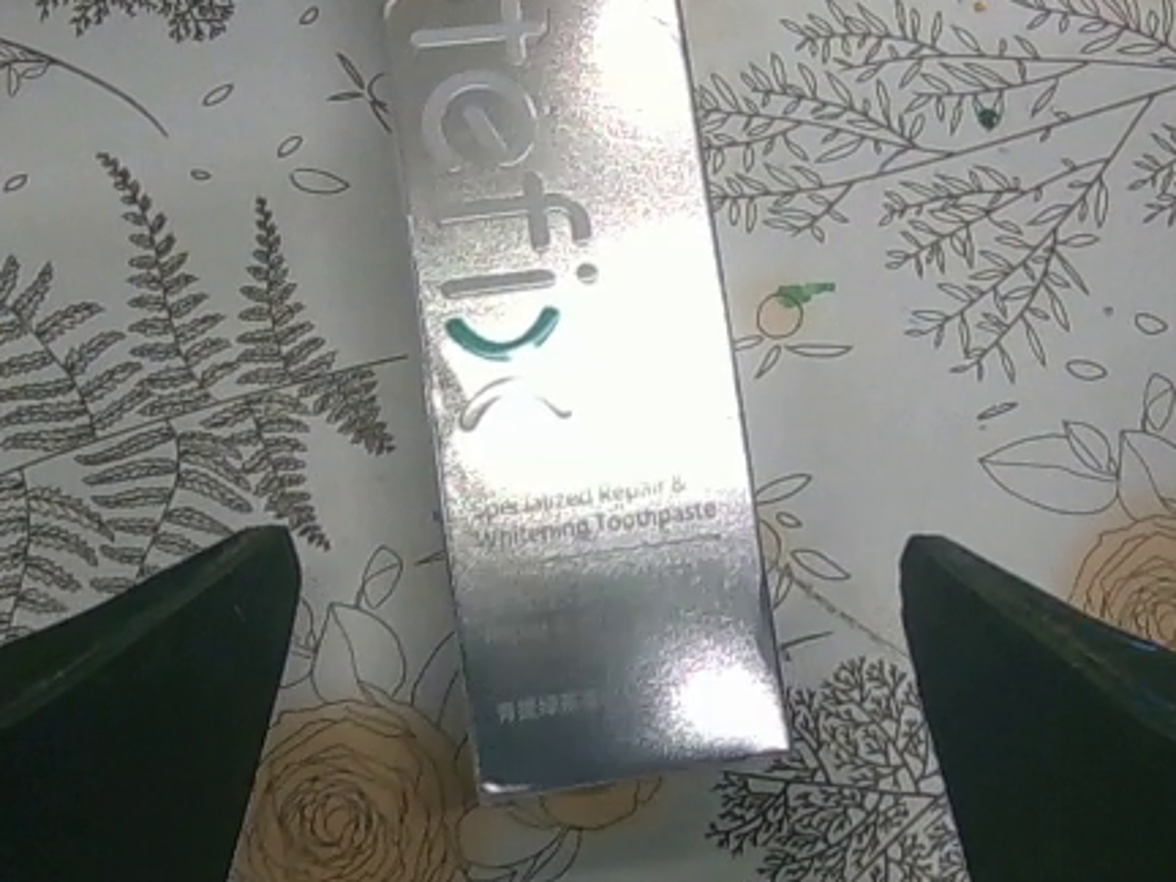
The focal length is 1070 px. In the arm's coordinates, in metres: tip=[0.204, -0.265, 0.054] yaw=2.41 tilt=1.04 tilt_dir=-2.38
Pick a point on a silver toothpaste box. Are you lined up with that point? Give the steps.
Silver toothpaste box: at (559, 259)
Going straight down, the gripper lands at: (594, 561)
Offset right in the image ≈ -0.006 m
Offset up in the image ≈ 0.041 m
Image right, in the arm's axes = (cos(yaw), sin(yaw)) = (cos(2.41), sin(2.41)) = (-0.744, 0.668)
Image up, in the arm's axes = (-sin(yaw), cos(yaw)) = (-0.668, -0.744)
Move = offset right · image right + offset up · image up = -0.006 · (-0.744, 0.668) + 0.041 · (-0.668, -0.744) = (-0.023, -0.035) m
Target = tip + move = (0.204, -0.265) + (-0.023, -0.035) = (0.181, -0.300) m
Distance to move = √((-0.023)² + (-0.035)²) = 0.042 m
Lined up (within 0.02 m)? 0.042 ≥ 0.02, so no
